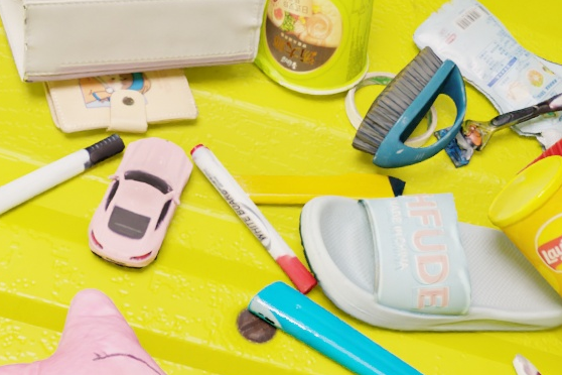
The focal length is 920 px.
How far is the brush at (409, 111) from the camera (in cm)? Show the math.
Edges: (457, 67), (375, 164)
Real size across the line of sight ≈ 11.0 cm
Size in the image = √((457 - 375)² + (164 - 67)²) = 127 px
Distance from the camera = focal length · real size / size in the image = 920 · 11.0 / 127 = 79.7 cm
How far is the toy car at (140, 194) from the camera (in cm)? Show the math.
Edges: (165, 140), (113, 263)
Real size across the line of sight ≈ 10.0 cm
Size in the image = √((165 - 113)² + (263 - 140)²) = 134 px
Distance from the camera = focal length · real size / size in the image = 920 · 10.0 / 134 = 68.7 cm
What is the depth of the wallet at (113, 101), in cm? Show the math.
Edges: (49, 111), (193, 97)
Real size across the line of sight ≈ 11.8 cm
Size in the image = √((193 - 49)² + (111 - 97)²) = 145 px
Distance from the camera = focal length · real size / size in the image = 920 · 11.8 / 145 = 74.9 cm
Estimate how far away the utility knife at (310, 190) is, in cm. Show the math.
Edges: (245, 191), (404, 186)
Real size across the line of sight ≈ 13.1 cm
Size in the image = √((404 - 245)² + (191 - 186)²) = 159 px
Distance from the camera = focal length · real size / size in the image = 920 · 13.1 / 159 = 75.8 cm
